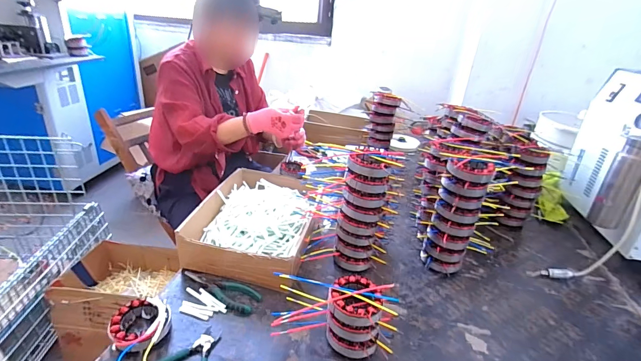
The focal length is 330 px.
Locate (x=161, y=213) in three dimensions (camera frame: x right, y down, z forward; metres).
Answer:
(-0.547, 0.113, 1.136)

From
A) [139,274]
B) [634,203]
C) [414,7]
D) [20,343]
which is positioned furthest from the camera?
[414,7]

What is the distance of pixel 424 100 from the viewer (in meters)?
1.974

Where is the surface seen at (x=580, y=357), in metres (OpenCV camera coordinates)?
(0.443, 0.301, 0.581)

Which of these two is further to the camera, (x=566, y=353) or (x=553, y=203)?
(x=553, y=203)

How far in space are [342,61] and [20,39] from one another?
60.76 inches

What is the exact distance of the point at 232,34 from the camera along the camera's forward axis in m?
1.059

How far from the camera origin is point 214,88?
104.7 cm

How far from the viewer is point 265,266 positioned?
614 millimetres

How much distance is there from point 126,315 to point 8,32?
1571 millimetres

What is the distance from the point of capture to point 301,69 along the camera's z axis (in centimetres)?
207.2

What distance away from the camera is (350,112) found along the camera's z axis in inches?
63.03

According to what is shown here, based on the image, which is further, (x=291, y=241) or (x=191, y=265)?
(x=291, y=241)

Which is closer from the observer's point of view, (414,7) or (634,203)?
(634,203)

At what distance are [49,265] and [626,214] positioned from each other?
1513 millimetres

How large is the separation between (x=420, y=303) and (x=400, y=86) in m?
1.577

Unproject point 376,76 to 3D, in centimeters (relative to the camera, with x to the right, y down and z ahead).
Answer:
(33.4, -62.2, 201.3)

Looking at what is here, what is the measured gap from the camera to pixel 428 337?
593mm

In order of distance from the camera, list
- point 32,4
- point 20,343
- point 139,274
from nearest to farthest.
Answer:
point 20,343 < point 139,274 < point 32,4

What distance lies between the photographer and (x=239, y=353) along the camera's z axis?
52.3cm

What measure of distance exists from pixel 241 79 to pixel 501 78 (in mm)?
1068

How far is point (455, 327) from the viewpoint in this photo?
0.616 metres

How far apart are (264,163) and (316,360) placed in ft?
3.150
